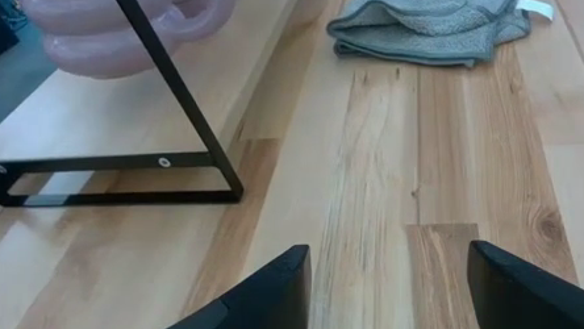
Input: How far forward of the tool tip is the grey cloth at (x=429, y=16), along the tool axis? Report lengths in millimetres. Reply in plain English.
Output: The forward offset of the grey cloth at (x=429, y=16) from the gripper's fingertips along the tool axis is 294 millimetres.
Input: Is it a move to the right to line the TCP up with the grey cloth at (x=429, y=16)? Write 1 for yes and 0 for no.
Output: 1
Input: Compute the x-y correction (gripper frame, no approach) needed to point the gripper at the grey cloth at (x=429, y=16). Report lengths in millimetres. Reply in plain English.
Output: In the gripper's own frame, pointing the fingers straight at the grey cloth at (x=429, y=16) calls for a shift of 58 millimetres right and 69 millimetres up.
